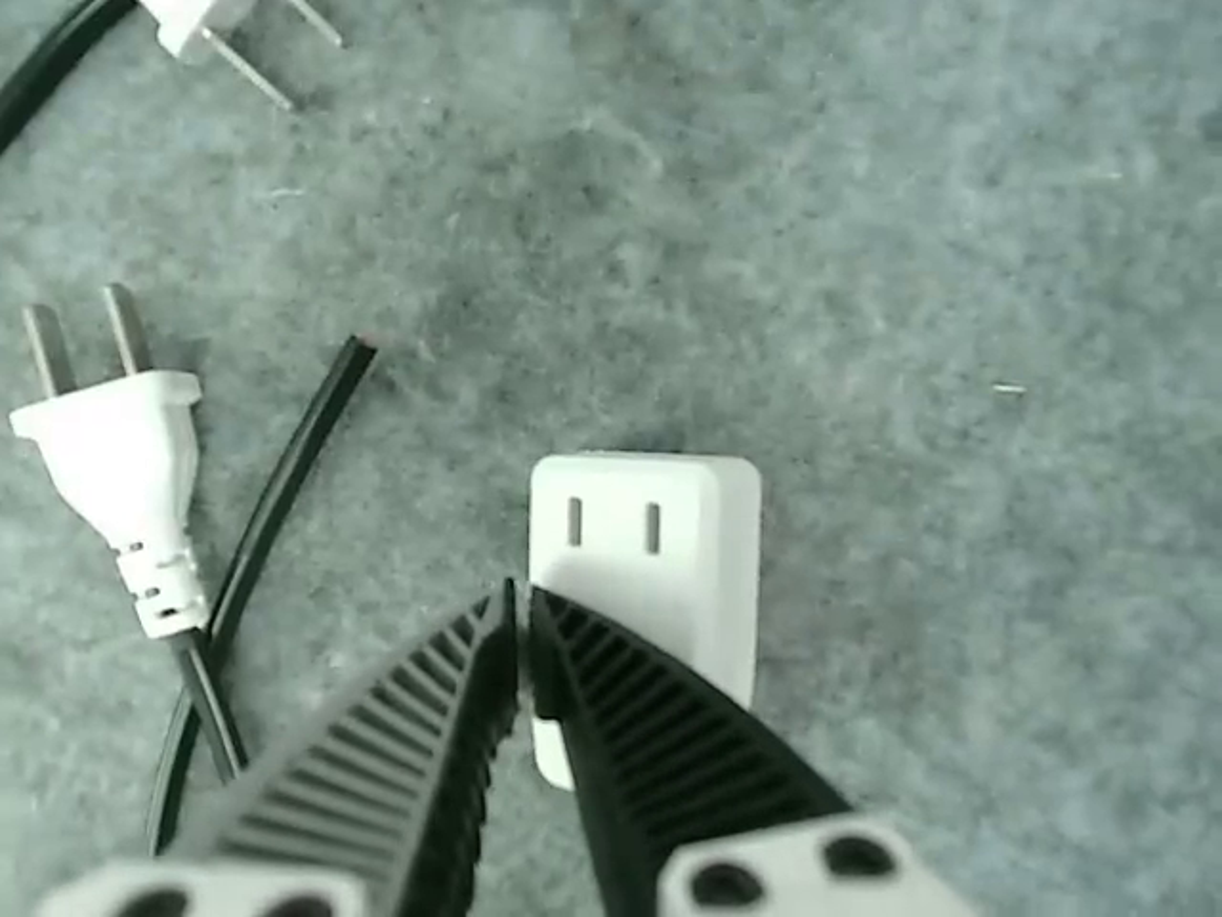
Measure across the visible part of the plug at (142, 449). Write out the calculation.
True span ≈ 2.2 cm
Opposite edges: (66, 500), (189, 420)
Apparent span = √((189 - 66)² + (500 - 420)²) = 147 px
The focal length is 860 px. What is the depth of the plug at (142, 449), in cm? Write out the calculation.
Depth = focal length · true span / apparent span = 860 · 2.2 / 147 = 12.9 cm
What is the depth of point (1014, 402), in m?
0.138
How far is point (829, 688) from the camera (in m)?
0.142
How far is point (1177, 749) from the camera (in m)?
0.145
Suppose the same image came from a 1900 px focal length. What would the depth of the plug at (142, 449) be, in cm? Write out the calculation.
Depth = focal length · true span / apparent span = 1900 · 2.2 / 147 = 28.4 cm
